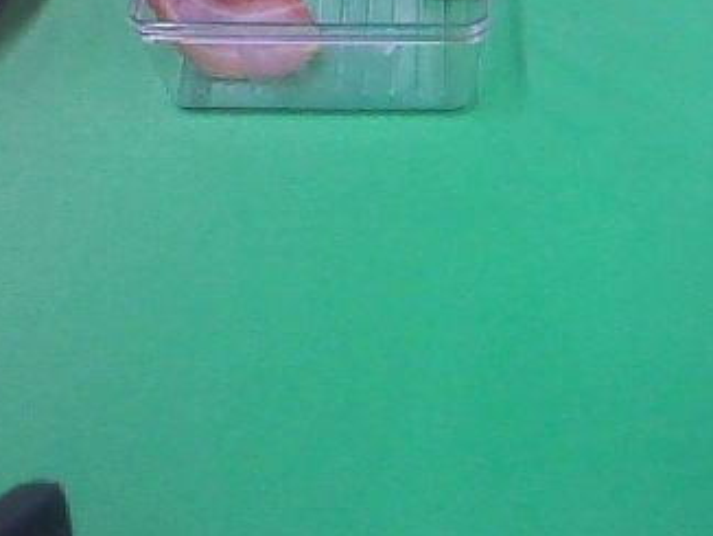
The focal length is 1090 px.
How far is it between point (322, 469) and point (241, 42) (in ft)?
0.532

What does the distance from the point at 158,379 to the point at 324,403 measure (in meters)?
0.057

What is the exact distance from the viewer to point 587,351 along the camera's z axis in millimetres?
371

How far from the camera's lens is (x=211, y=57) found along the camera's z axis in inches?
16.66

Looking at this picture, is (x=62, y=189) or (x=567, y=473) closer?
(x=567, y=473)

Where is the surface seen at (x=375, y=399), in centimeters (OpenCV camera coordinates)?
(0.6, 4.4, 36.6)

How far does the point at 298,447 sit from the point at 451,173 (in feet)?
0.408

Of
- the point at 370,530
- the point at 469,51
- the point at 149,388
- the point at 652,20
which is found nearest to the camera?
the point at 370,530

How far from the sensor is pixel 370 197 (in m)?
0.413

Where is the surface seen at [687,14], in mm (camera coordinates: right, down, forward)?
(141, -108, 458)

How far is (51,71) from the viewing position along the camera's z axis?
1.505ft

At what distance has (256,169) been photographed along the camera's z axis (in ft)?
1.392

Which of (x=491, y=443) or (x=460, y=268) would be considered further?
(x=460, y=268)

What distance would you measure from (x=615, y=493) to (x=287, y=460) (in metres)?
0.105

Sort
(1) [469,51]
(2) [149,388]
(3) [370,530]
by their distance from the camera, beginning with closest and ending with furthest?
(3) [370,530] < (2) [149,388] < (1) [469,51]

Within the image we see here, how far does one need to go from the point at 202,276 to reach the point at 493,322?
10.6cm

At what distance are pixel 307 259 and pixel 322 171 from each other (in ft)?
0.133

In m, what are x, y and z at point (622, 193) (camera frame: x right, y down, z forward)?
(0.101, -0.028, 0.407)

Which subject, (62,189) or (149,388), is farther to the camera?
(62,189)

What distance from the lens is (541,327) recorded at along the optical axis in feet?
1.238

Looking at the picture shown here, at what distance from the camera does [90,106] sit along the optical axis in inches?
17.60

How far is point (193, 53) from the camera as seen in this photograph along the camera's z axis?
42.2 cm

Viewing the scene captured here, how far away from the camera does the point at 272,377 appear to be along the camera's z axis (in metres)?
0.374
